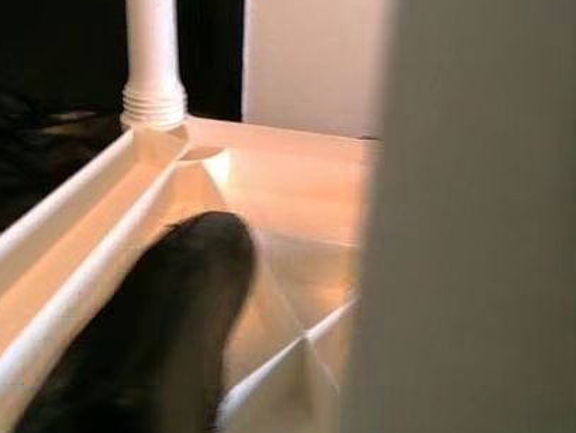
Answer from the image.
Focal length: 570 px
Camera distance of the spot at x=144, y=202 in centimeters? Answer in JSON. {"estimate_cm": 38.3}
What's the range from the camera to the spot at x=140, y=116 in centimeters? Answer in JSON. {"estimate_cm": 45.8}
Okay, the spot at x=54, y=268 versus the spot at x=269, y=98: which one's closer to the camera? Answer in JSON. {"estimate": "spot at x=54, y=268"}
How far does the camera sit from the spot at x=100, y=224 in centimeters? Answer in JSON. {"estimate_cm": 36.4}
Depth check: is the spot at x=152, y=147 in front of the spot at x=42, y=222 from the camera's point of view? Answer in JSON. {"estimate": false}
